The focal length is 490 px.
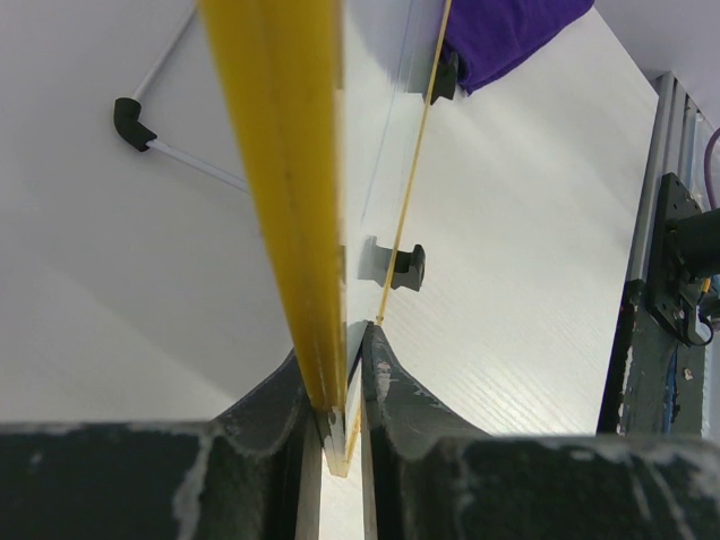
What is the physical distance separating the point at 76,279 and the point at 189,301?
0.046 metres

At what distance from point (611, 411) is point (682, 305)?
148mm

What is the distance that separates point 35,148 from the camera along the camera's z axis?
19.5 cm

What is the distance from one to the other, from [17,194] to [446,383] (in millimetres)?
230

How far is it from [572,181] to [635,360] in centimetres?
15.7

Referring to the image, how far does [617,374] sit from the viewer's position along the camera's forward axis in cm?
38.9

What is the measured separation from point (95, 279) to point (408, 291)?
0.164 metres

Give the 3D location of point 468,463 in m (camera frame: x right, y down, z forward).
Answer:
(0.007, 0.013, 0.033)

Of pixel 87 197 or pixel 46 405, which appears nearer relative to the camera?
pixel 46 405

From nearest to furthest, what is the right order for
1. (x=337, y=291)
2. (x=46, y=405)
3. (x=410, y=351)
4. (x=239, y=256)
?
(x=337, y=291), (x=46, y=405), (x=239, y=256), (x=410, y=351)

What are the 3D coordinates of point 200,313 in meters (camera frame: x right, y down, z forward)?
(-0.071, 0.019, 0.216)

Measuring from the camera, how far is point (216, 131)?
24.5 centimetres

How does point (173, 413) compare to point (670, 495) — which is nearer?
point (670, 495)

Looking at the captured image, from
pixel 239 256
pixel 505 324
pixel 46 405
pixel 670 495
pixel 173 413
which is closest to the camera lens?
pixel 670 495

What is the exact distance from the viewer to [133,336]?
0.197 metres

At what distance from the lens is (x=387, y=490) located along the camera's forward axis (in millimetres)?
32

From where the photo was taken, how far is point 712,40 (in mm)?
620

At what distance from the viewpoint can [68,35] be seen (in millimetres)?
215

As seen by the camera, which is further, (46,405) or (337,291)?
(46,405)

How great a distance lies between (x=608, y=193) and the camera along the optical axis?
0.455 m

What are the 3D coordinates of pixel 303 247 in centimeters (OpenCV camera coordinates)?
(-0.7, -0.3, 6.1)

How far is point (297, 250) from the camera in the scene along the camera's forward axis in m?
0.061

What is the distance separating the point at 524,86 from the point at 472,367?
26.0cm
